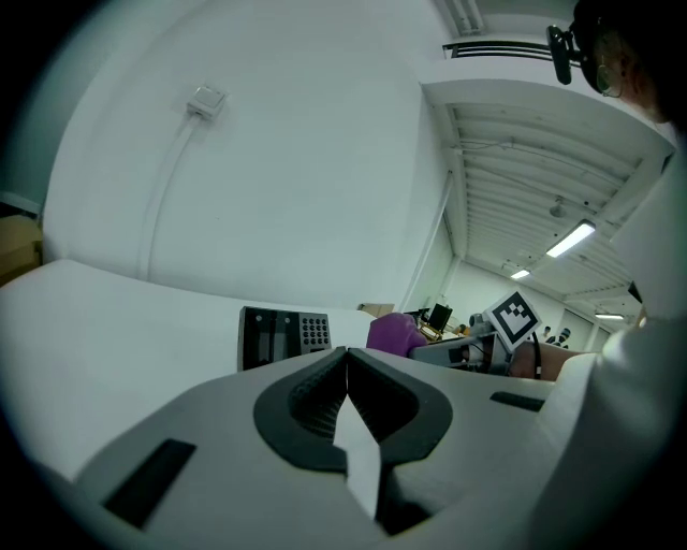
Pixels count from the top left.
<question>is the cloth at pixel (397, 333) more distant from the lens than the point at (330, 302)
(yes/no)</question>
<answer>no</answer>
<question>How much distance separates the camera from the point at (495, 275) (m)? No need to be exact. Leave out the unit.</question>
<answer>4.00</answer>
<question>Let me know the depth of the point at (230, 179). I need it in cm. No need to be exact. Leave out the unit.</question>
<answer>37</answer>
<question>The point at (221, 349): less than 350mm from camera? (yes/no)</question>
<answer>yes</answer>
